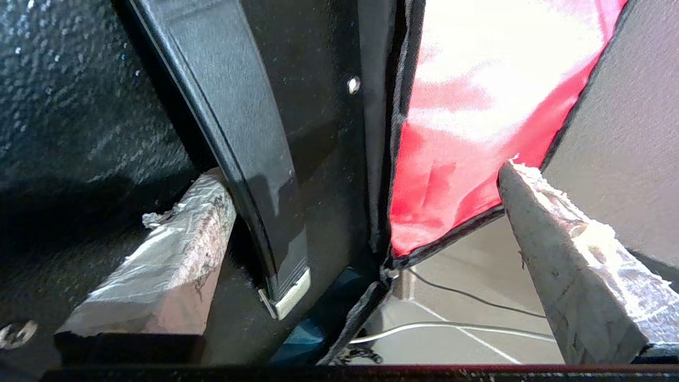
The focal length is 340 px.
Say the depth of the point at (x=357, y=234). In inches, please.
10.1 inches.

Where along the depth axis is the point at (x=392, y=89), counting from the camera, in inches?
7.4 inches.

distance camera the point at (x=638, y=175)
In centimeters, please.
31.8 centimeters.

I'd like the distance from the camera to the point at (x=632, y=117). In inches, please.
11.5 inches.

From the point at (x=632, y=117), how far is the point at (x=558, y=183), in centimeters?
10.0 centimeters.

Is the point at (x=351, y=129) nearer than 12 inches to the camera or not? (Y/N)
Y.

